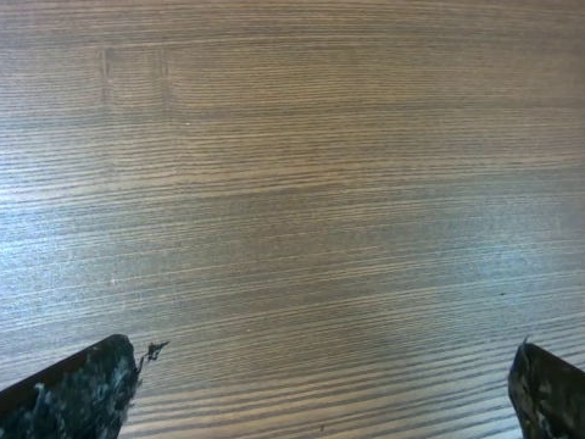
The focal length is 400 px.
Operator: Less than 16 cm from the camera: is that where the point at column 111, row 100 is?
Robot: No.
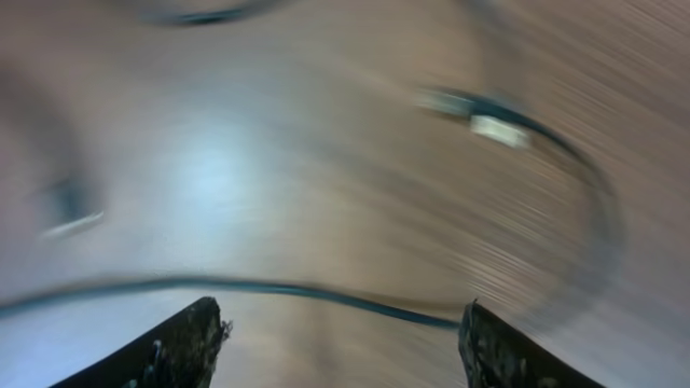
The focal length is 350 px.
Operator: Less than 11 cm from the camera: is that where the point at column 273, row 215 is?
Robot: No.
